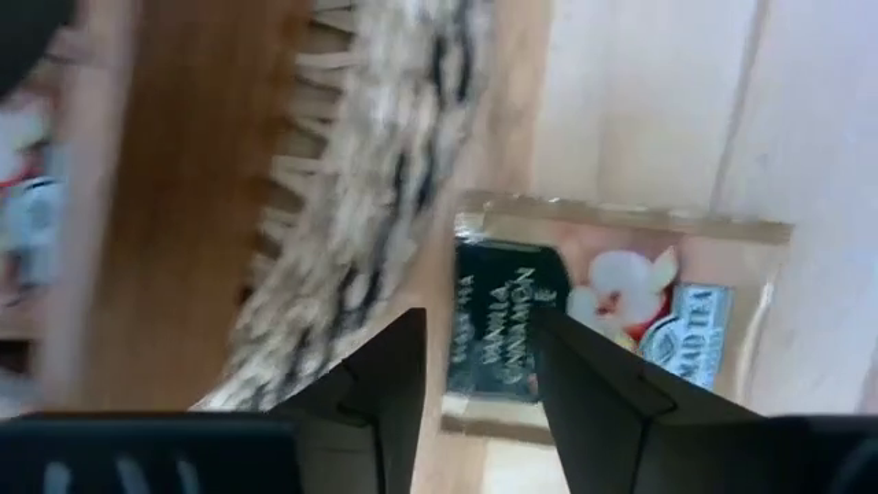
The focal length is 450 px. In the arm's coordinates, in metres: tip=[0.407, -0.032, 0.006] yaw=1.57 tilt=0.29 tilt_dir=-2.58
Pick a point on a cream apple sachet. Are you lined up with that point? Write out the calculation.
Cream apple sachet: pixel (656, 275)
Spot straight below the gripper: (484, 323)
Error right in the image ~ 0.041 m
Error up in the image ~ 0.013 m
Image right, in the arm's axes = (cos(yaw), sin(yaw)) = (cos(1.57), sin(1.57)) = (0.001, 1.000)
Image up, in the arm's axes = (-sin(yaw), cos(yaw)) = (-1.000, 0.001)
Move = error right * image right + error up * image up = 0.041 * (0.001, 1.000) + 0.013 * (-1.000, 0.001) = (-0.013, 0.041) m
Goal = tip + move = (0.407, -0.032) + (-0.013, 0.041) = (0.394, 0.009) m
Length of the move = sqrt((-0.013)**2 + 0.041**2) = 0.043 m
Lined up (within 0.02 m)? 0.043 >= 0.02, so no
